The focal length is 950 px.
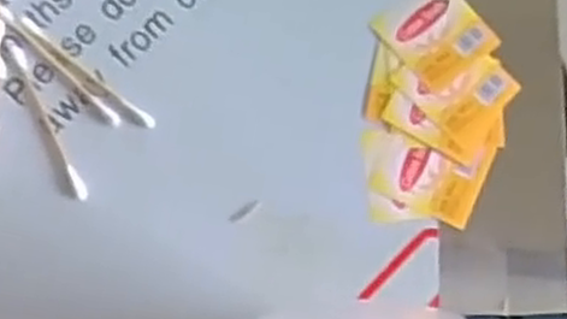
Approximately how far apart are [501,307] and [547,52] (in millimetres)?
113

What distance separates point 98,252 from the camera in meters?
0.389

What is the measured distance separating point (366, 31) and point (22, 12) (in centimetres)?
14.8

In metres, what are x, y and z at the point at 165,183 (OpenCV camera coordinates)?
(-0.049, 0.010, 0.398)

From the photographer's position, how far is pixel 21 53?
40.6 centimetres

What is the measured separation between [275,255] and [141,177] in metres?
0.065

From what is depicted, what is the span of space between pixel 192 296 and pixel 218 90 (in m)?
0.089

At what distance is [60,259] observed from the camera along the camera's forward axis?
15.26 inches

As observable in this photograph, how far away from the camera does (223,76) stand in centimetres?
41.0

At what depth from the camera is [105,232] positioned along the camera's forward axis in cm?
39.0

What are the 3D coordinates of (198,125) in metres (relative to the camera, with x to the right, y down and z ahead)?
(-0.036, -0.014, 0.404)

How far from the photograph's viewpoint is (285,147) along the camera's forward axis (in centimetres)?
40.5

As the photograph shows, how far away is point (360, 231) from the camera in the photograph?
1.303 ft

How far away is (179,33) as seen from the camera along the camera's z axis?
0.413 metres

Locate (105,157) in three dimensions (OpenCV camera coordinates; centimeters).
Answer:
(-7.4, -0.1, 39.8)

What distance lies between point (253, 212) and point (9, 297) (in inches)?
4.15

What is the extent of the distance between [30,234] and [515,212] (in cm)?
20.3

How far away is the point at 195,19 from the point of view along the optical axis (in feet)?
1.360
